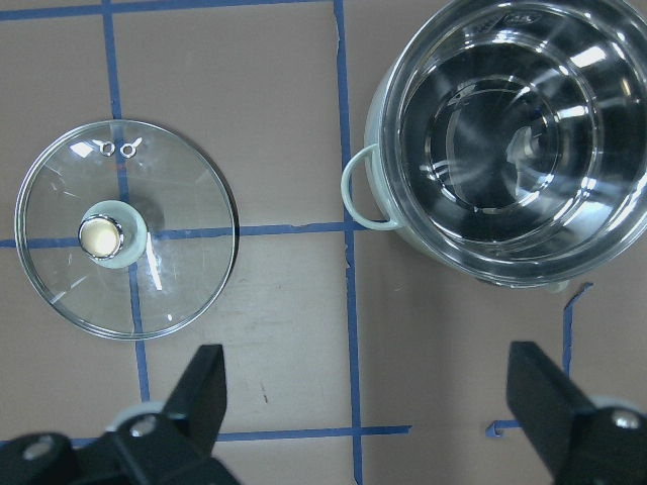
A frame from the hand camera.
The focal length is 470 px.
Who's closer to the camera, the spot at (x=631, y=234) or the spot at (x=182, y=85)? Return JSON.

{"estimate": "spot at (x=631, y=234)"}

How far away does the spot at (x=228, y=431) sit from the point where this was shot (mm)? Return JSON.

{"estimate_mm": 540}

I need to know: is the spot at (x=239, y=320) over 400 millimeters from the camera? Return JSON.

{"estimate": true}

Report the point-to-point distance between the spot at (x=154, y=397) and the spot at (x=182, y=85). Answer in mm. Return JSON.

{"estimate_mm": 346}

